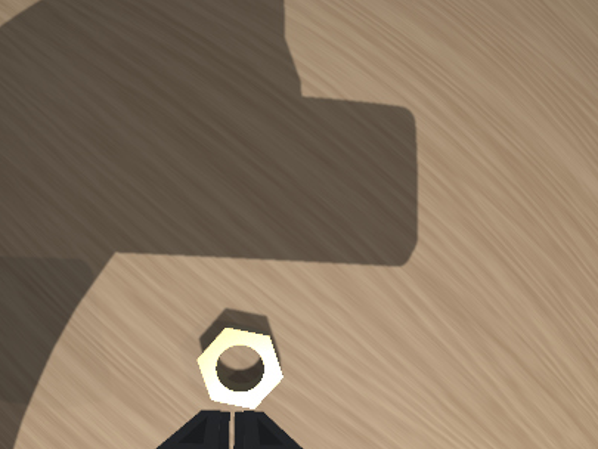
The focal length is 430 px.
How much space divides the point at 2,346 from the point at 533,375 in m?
0.336

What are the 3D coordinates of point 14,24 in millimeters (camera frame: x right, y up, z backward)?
(-197, 152, -244)

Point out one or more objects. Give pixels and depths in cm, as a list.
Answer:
- nut [236, 389]: 21.1 cm

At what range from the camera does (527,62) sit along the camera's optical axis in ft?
0.890

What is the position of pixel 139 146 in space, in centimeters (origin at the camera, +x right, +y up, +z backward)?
(-9.1, 4.7, -23.8)

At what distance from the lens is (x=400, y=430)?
0.752 feet

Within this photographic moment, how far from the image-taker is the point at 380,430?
0.228 m

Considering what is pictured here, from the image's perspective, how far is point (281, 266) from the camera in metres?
0.236

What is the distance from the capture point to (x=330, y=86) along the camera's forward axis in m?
0.253

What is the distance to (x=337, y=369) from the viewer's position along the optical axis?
0.757 feet

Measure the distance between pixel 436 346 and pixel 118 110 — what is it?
23.4 centimetres

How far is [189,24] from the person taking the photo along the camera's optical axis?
0.827ft

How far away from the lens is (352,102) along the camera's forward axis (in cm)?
25.3
